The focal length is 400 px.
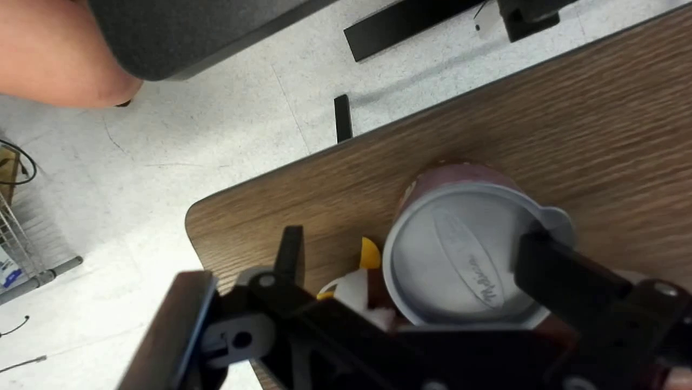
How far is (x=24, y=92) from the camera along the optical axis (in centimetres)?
54.1

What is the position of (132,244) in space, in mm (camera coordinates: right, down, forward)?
(-610, 138, 1136)

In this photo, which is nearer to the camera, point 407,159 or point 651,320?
point 651,320

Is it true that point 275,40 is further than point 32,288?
No

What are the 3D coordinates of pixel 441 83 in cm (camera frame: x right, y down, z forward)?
(21.1, -24.6, 87.3)

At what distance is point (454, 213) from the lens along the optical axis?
154 millimetres

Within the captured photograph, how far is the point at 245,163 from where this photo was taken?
1.012 meters

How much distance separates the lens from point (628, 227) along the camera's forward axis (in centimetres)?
19.7

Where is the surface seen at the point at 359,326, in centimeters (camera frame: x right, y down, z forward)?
(0.3, 2.9, 8.7)

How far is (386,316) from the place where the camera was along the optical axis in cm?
20.1

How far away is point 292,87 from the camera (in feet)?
3.076

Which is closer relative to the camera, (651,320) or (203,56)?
(651,320)

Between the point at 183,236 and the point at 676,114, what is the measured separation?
3.643 ft

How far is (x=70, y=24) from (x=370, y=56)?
21.55 inches

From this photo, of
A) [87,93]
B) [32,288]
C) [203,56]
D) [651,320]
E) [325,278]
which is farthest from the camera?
[32,288]

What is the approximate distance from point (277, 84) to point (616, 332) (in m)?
0.932

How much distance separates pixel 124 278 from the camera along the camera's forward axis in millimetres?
1174

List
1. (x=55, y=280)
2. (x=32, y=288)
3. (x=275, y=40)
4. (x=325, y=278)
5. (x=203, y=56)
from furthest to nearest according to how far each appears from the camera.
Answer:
(x=55, y=280), (x=32, y=288), (x=275, y=40), (x=325, y=278), (x=203, y=56)

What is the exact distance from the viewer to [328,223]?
8.95 inches

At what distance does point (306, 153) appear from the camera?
0.976 meters

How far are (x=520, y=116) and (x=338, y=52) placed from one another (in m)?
0.767

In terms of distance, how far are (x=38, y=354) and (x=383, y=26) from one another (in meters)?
1.500

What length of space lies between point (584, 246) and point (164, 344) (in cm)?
20.0
